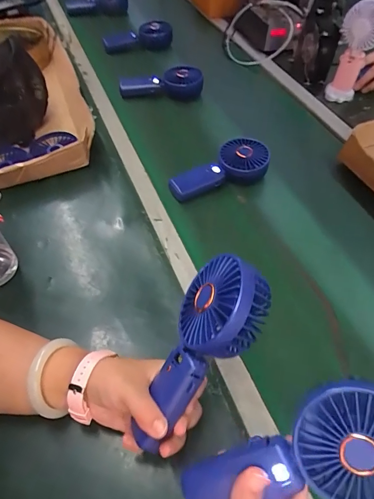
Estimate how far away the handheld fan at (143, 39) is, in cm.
90.8
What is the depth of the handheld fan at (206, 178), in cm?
61.3
